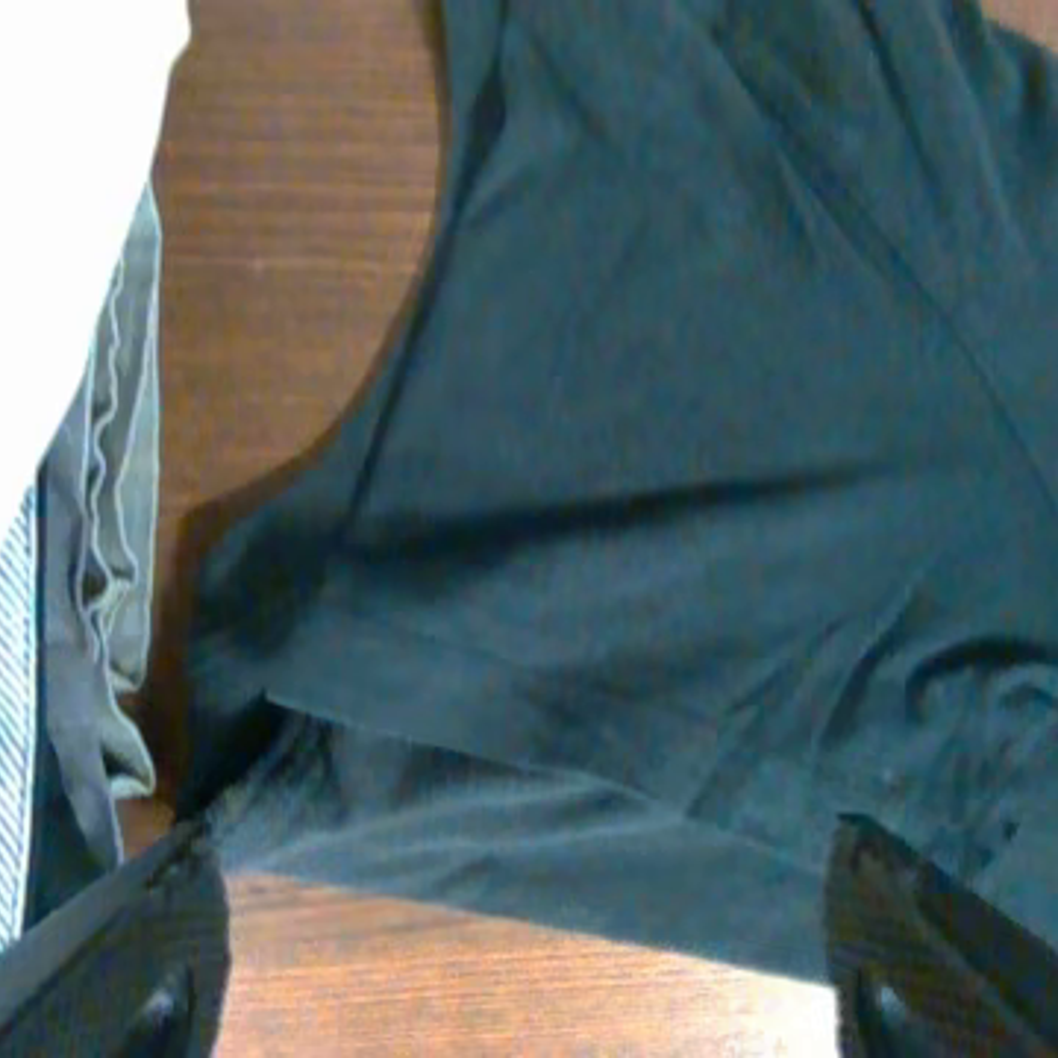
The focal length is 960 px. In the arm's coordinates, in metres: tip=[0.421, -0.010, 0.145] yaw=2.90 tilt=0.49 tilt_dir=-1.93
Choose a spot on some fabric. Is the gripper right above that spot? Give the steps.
Fabric: pixel (886, 486)
Where the gripper would land: (495, 675)
Gap right in the image: about 0.105 m
Gap up in the image: about 0.051 m
Image right, in the arm's axes = (cos(yaw), sin(yaw)) = (cos(2.90), sin(2.90)) = (-0.971, 0.239)
Image up, in the arm's axes = (-sin(yaw), cos(yaw)) = (-0.239, -0.971)
Move = gap right * image right + gap up * image up = 0.105 * (-0.971, 0.239) + 0.051 * (-0.239, -0.971) = (-0.114, -0.024) m
New position = tip + move = (0.421, -0.010) + (-0.114, -0.024) = (0.307, -0.034) m
Length of the move = sqrt((-0.114)^2 + (-0.024)^2) = 0.116 m
Lined up (within 0.02 m)? 0.116 >= 0.02, so no
